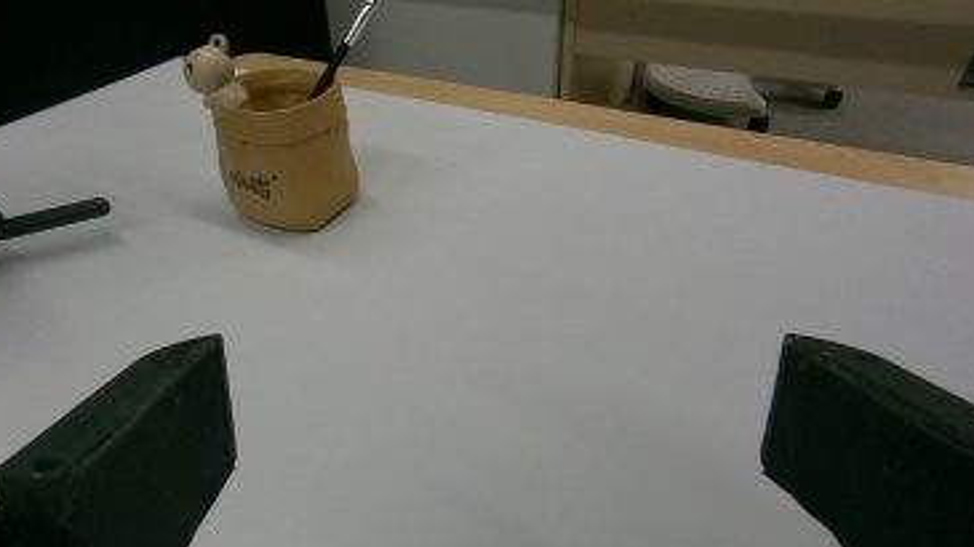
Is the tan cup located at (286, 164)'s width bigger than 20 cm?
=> No.
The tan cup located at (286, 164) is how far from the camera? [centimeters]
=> I'd say 32.5 cm.
